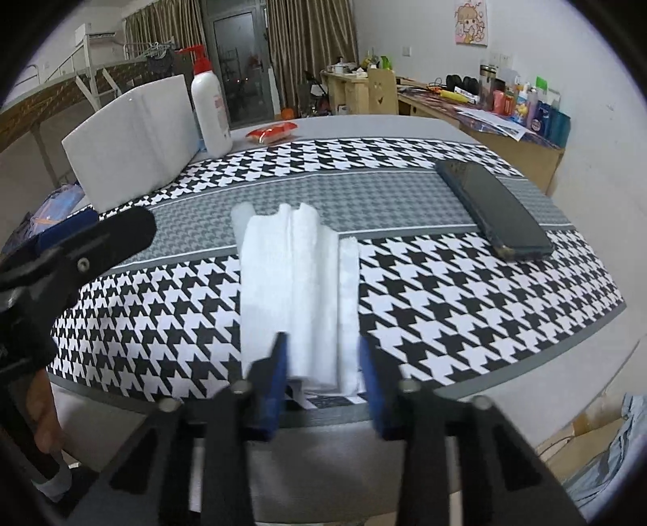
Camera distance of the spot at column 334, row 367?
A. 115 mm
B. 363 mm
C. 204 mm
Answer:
A. 115 mm
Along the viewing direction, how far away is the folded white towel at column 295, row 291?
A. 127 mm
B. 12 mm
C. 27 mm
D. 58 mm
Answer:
A. 127 mm
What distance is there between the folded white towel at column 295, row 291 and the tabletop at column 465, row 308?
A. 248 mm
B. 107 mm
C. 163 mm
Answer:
B. 107 mm
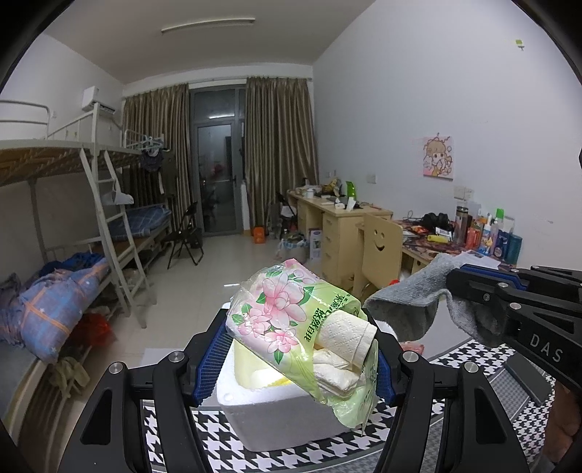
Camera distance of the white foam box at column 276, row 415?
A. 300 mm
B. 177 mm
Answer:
B. 177 mm
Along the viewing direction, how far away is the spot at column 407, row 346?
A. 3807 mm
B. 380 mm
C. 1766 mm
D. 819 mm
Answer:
B. 380 mm
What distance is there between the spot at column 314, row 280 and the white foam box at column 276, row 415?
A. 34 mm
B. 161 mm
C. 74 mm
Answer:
B. 161 mm
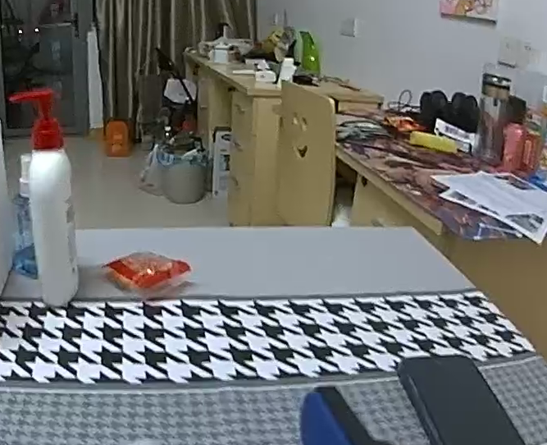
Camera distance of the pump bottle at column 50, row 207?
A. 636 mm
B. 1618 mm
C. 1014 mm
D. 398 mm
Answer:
D. 398 mm
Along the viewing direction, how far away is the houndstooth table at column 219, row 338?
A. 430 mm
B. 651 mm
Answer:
A. 430 mm
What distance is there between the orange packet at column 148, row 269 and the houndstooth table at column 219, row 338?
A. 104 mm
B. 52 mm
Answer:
A. 104 mm
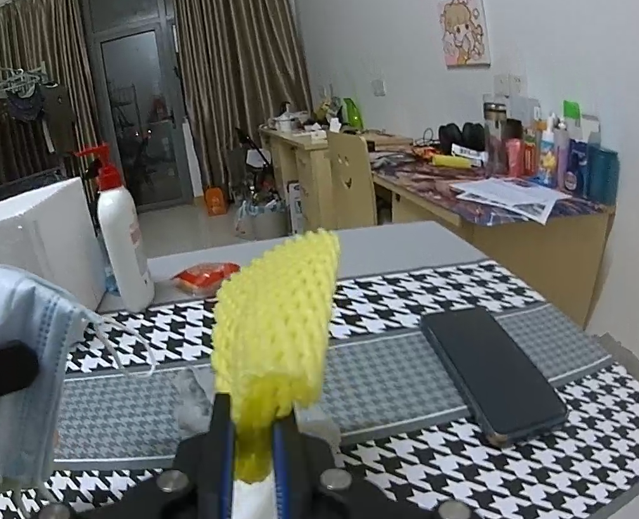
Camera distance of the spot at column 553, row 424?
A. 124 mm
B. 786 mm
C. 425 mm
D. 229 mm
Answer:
D. 229 mm
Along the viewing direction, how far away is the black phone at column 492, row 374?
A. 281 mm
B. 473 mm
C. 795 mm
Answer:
A. 281 mm
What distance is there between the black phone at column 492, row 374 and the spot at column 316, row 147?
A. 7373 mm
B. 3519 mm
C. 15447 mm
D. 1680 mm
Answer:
D. 1680 mm
